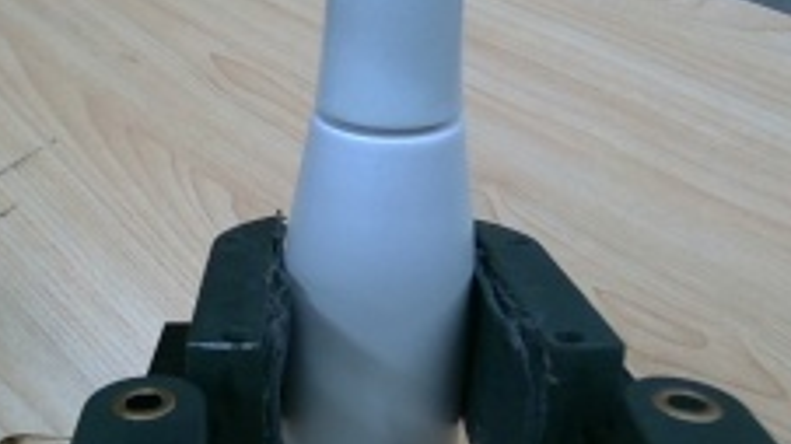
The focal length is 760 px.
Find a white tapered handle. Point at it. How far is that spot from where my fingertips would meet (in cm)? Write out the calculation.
Where the fingertips would meet: at (363, 278), depth ≈ 11.2 cm
White tapered handle: at (379, 166), depth ≈ 8.1 cm
Forward = object depth - fingertip depth = 8.1 - 11.2 = -3.1 cm
Right of the fingertips ≈ -0.1 cm
Down from the fingertips ≈ -1.4 cm
Straight-line distance = √(forward² + right² + down²) = √((-3.1)² + (-0.1)² + (-1.4)²) = 3.4 cm
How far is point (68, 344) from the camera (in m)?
0.251
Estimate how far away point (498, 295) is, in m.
0.086
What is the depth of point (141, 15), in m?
0.366
